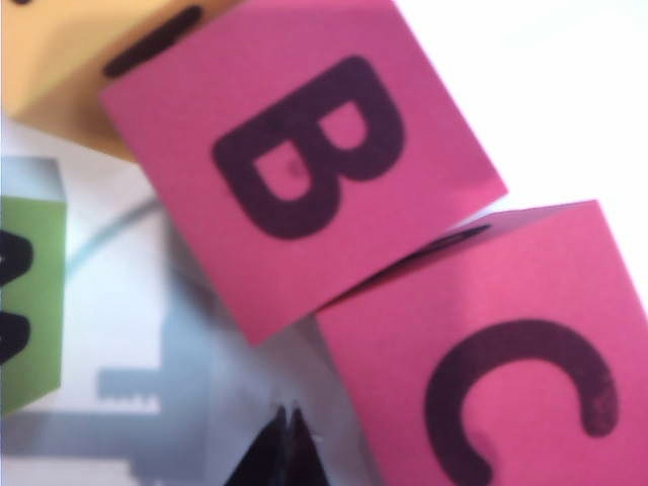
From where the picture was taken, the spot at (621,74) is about 12.5 cm away.
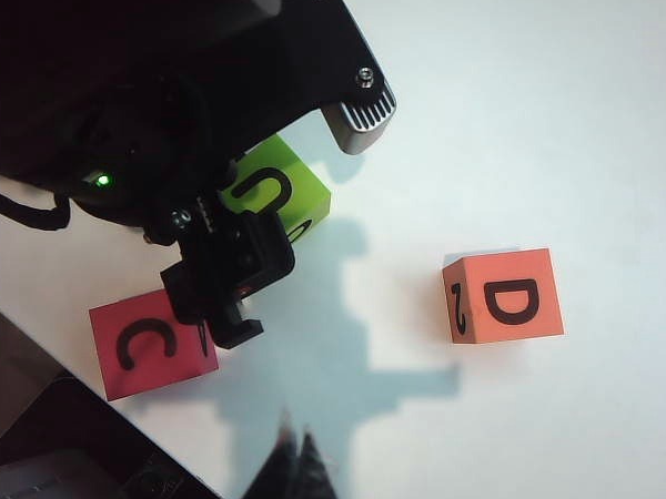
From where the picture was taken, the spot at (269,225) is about 21.3 cm away.
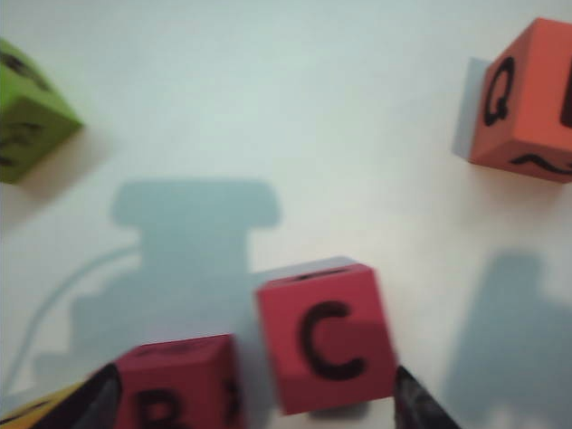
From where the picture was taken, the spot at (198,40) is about 22.4 cm away.
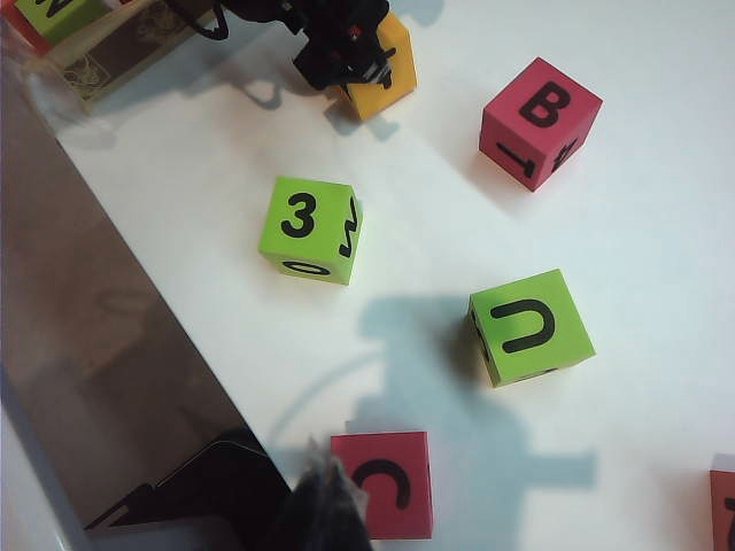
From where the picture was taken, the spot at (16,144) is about 139.2 cm away.
